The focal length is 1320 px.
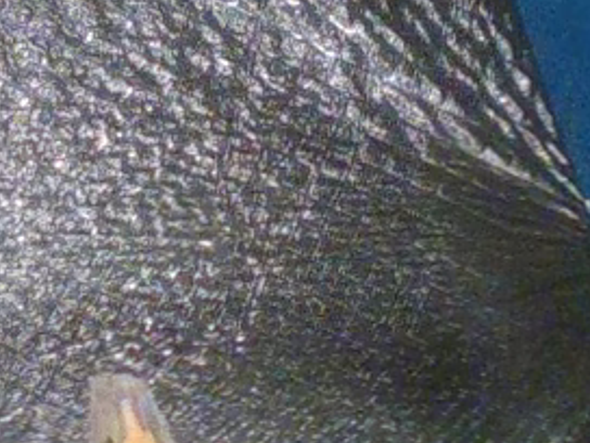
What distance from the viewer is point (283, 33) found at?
0.415 meters

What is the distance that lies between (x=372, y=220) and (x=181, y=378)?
77 millimetres

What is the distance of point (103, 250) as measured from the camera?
392 millimetres

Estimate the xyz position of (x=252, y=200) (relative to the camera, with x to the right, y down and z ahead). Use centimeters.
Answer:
(-1.3, -0.6, 40.4)

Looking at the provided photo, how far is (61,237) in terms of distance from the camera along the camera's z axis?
15.35 inches

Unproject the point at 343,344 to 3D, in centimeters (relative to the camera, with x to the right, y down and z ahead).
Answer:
(1.5, 3.7, 40.0)

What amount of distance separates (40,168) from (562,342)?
16.7cm

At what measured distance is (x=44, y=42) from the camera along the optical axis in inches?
15.75

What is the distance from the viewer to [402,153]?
0.415 m

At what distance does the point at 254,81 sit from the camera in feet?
1.351

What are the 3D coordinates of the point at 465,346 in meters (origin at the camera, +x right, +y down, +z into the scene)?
(0.051, 0.038, 0.406)

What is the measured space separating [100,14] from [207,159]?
0.184ft

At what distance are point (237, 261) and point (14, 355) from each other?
0.072 metres

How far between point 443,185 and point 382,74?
0.039m

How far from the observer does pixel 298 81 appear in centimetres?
41.4

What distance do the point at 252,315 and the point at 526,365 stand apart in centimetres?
8.4

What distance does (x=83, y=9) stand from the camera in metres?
0.405

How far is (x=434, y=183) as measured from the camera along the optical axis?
415 millimetres
